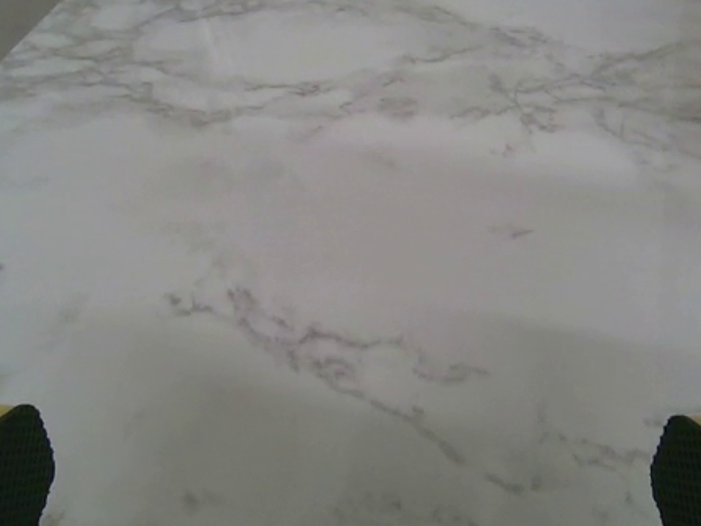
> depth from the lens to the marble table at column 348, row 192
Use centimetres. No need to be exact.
21 centimetres.
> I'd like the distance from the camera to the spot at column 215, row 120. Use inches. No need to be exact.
9 inches.
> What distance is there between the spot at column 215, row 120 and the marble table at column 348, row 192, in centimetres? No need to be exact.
7 centimetres.
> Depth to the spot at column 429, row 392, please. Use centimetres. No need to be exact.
16 centimetres.
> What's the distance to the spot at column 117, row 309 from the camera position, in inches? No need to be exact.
7 inches.
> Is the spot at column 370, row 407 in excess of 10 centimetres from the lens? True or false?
True.
